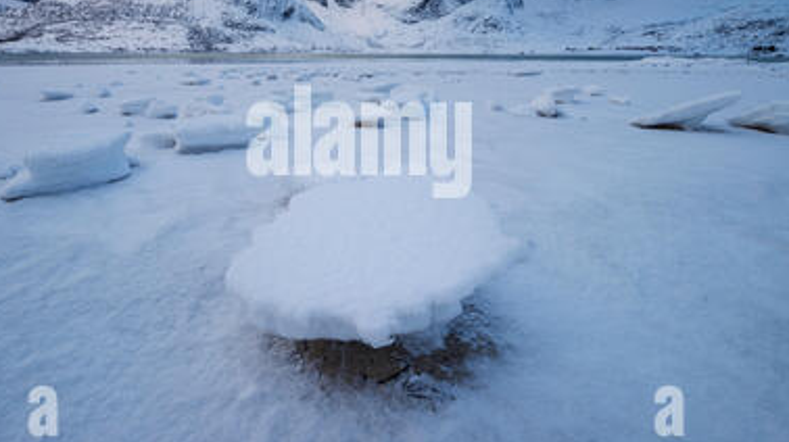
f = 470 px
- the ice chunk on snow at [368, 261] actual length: 1.00 m
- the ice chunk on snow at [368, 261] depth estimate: 1.61 m
